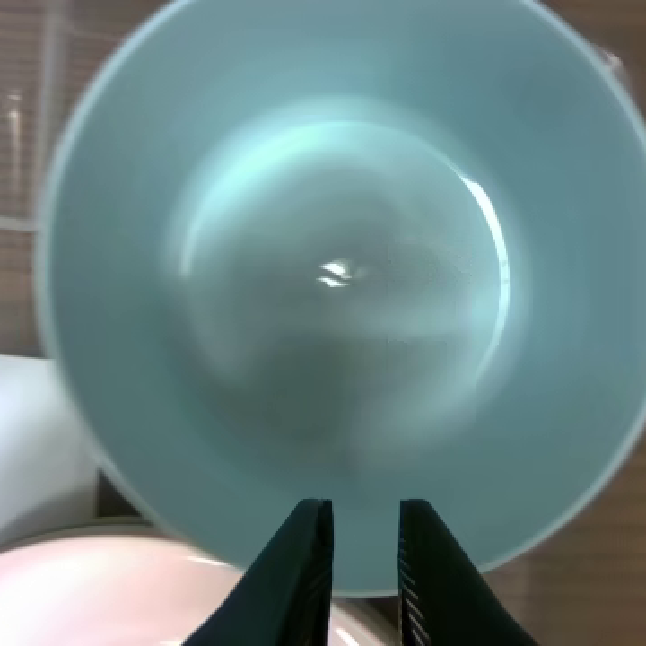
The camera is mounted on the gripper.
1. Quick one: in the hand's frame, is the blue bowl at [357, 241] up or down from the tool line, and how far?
up by 2.2cm
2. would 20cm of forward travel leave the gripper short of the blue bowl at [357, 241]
no
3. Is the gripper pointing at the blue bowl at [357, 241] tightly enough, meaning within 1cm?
no
